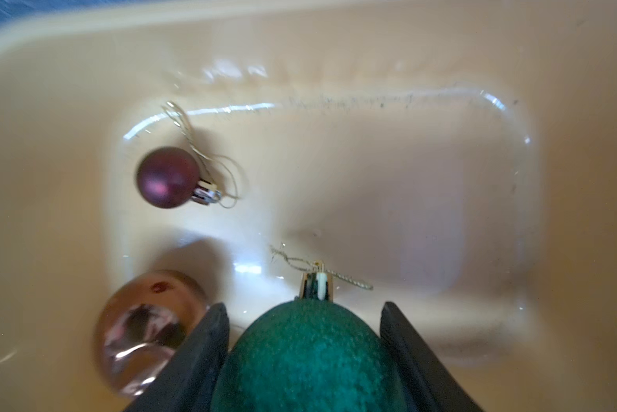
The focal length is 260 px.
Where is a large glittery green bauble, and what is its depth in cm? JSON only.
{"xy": [308, 362], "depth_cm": 6.4}
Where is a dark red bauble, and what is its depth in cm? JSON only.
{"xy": [169, 169], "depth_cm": 11.7}
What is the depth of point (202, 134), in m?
0.138
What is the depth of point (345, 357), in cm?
6.5
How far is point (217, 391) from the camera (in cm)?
6.6
